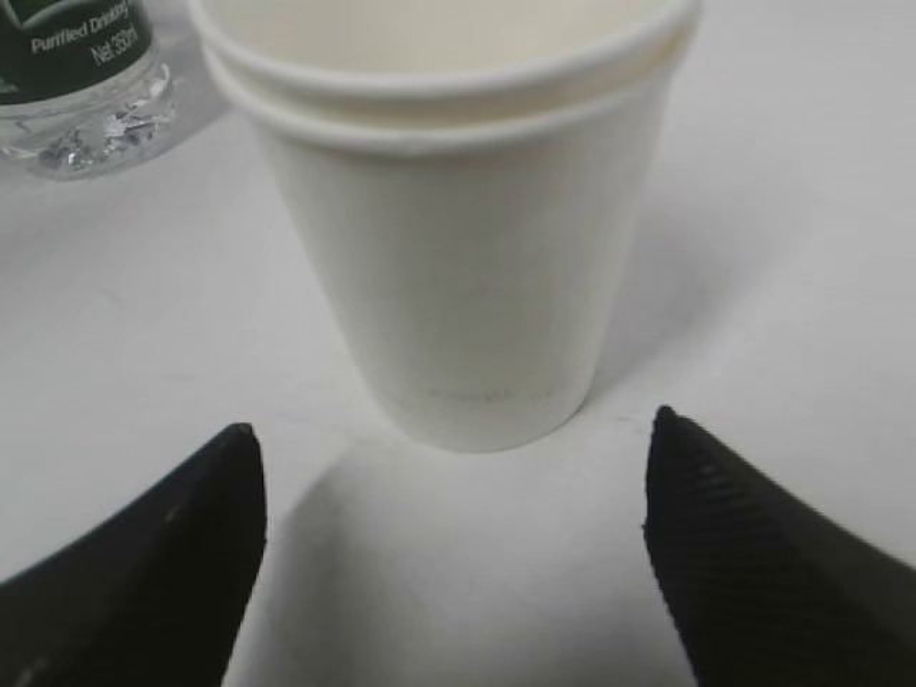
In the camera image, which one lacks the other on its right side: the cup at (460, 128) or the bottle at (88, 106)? the cup
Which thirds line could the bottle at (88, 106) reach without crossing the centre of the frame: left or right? left
